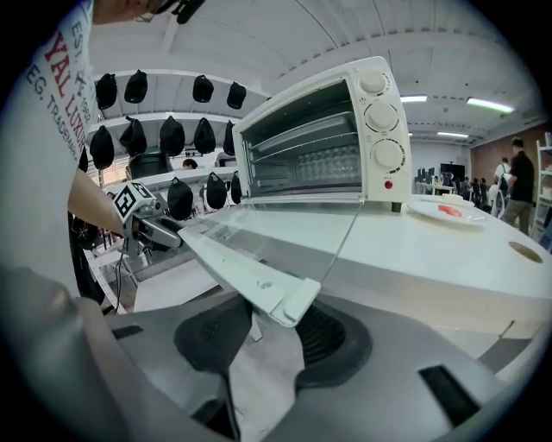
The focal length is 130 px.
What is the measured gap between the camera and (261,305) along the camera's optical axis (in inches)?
3.02

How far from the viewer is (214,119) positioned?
769 mm

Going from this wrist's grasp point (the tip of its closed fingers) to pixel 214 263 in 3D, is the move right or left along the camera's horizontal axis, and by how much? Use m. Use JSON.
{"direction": "left", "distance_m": 0.054}

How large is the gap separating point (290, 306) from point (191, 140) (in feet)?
5.143

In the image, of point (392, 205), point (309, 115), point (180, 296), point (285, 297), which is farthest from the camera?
point (180, 296)

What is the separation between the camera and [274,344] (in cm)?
58.9

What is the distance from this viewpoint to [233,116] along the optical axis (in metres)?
1.382

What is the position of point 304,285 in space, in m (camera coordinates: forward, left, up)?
(0.085, -0.020, -0.042)

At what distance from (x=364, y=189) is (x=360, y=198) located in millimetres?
17

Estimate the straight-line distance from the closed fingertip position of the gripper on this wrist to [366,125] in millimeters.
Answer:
257

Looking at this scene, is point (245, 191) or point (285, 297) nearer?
point (285, 297)

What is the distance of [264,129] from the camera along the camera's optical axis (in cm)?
33.5

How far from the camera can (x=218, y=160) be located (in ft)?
3.893

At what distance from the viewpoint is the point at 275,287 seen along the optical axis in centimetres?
8.8

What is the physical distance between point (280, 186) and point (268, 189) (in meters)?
0.070

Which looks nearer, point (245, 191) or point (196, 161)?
point (245, 191)

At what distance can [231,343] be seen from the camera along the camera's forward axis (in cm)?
7.4

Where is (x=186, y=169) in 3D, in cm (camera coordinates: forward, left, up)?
(184.2, 151.7, 95.0)

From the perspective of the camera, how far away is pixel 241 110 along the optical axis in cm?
127.2

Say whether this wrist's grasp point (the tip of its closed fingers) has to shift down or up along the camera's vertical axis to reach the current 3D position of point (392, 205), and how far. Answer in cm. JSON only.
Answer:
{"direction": "up", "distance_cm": 8.8}

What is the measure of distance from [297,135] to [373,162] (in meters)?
0.187

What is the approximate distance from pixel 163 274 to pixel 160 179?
1.064 m

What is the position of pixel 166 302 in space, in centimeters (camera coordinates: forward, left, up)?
(74.8, 85.8, -60.0)

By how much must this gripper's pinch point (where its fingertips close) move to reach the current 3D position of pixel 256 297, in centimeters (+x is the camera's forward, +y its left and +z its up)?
(-2.3, 0.7, 0.3)

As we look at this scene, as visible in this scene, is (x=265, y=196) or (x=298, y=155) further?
(x=298, y=155)

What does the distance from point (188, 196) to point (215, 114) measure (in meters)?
1.351

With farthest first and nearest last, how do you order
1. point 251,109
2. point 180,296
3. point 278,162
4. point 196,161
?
point 196,161, point 251,109, point 180,296, point 278,162
